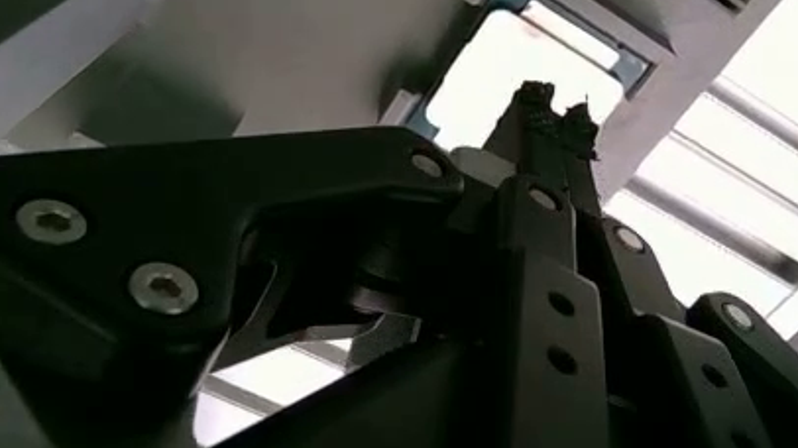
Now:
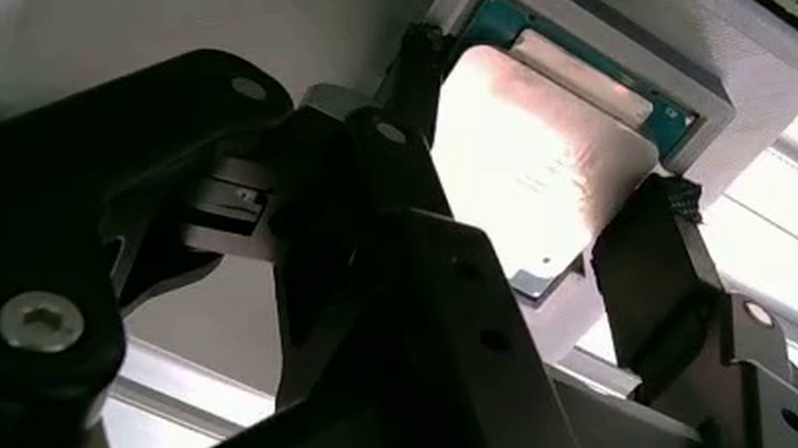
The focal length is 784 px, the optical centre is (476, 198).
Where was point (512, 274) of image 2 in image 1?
hidden
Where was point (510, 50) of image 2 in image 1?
[520, 14]
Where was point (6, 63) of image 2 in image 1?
[153, 29]
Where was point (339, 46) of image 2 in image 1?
[398, 16]
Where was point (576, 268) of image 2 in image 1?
hidden
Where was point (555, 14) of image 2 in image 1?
out of view
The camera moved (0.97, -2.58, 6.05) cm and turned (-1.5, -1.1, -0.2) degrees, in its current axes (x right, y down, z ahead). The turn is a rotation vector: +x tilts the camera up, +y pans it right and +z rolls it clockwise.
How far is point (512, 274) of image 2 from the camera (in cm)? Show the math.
Same point in image 1: hidden, so can't triangulate
Depth by eye ≈ 15.8 cm
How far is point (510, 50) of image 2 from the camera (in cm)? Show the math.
Same point in image 1: (520, 14)
Lens distortion: small
Without the rotation = (520, 14) rotated by (1.5, 1.1, 0.2) degrees = (536, -8)
Disparity in y = -8 - 50 = -58 px
Pixels from centre = -8 - 198 = -206 px
Depth = (focal length · move down - pixels from centre · move ahead) / disparity = (784 · (-2.58) - (-206) · 6.05) / (-58) = (-2022.72 - (-1246.3)) / (-58) = -776.42 / (-58) = 13.4 cm
